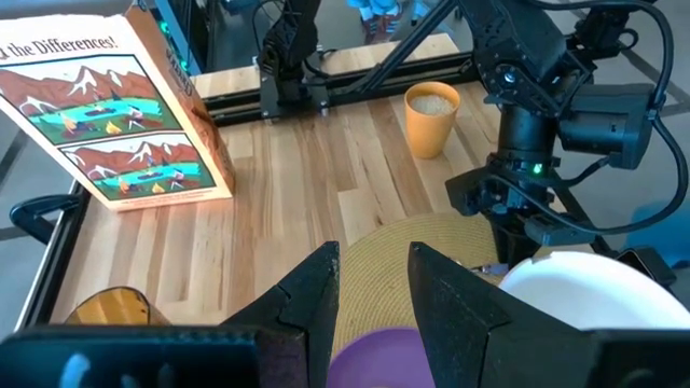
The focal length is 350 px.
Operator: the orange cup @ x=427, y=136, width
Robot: roughly 6.8 cm
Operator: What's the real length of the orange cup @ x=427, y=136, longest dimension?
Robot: roughly 11.6 cm
